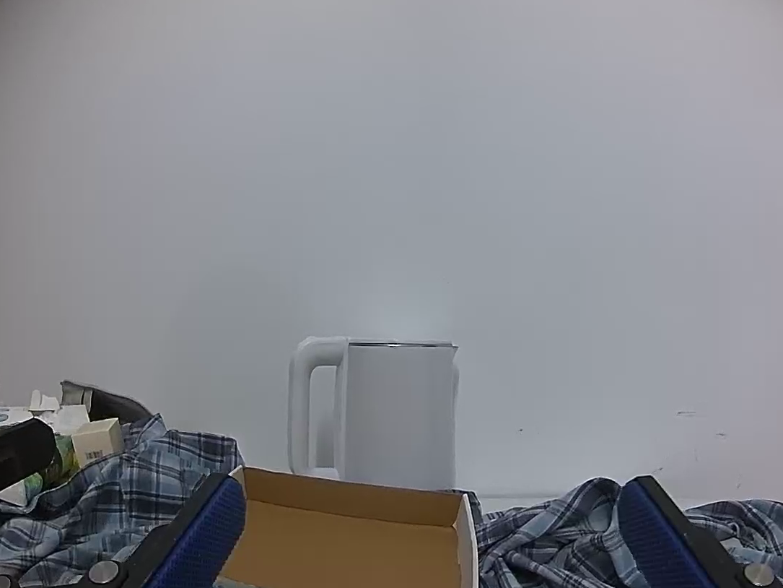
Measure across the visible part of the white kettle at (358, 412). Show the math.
Physical span ≈ 18.5 cm
Opposite edges: (287, 410), (454, 415)
Span in the image = √((454 − 287)² + (415 − 410)²) = 167 px
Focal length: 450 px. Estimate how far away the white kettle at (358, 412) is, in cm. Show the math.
Distance = focal length × physical span / span in the image = 450 × 18.5 / 167 = 49.9 cm
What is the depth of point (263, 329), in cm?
59.4
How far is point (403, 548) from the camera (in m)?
0.381
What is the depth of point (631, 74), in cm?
54.1
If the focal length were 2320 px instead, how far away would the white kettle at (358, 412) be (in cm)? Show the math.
Distance = focal length × physical span / span in the image = 2320 × 18.5 / 167 = 257.0 cm
